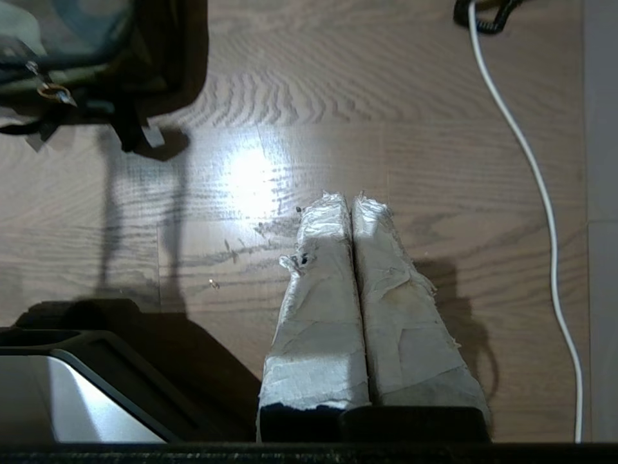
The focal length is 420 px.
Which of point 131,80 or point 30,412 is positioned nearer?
point 30,412

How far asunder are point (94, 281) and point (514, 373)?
1.981 ft

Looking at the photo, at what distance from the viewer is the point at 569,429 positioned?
0.57 m

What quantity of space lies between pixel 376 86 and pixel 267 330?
14.61 inches

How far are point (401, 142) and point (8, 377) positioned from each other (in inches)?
19.71

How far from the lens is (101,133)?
0.59 metres

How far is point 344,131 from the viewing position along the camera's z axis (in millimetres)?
576

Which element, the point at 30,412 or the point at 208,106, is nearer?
the point at 30,412

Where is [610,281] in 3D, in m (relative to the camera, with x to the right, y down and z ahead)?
(0.384, 0.063, 0.522)

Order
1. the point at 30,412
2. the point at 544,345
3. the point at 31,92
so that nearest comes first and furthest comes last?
the point at 30,412 < the point at 31,92 < the point at 544,345

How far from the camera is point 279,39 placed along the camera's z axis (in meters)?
0.58

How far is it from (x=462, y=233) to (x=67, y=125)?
57.4 centimetres

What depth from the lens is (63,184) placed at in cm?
59.3

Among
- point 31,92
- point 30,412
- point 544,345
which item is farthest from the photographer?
point 544,345

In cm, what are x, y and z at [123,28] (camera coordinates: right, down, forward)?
(-18.7, -20.6, 42.3)

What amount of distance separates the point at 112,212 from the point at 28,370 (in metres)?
0.29

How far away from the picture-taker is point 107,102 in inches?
21.33

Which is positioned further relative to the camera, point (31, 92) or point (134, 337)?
point (134, 337)

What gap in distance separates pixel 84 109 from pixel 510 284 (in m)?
0.64

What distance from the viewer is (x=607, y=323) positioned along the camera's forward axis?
0.53 meters

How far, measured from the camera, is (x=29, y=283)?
1.962 ft

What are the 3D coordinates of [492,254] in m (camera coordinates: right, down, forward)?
(0.251, 0.032, 0.567)

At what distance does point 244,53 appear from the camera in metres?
0.58
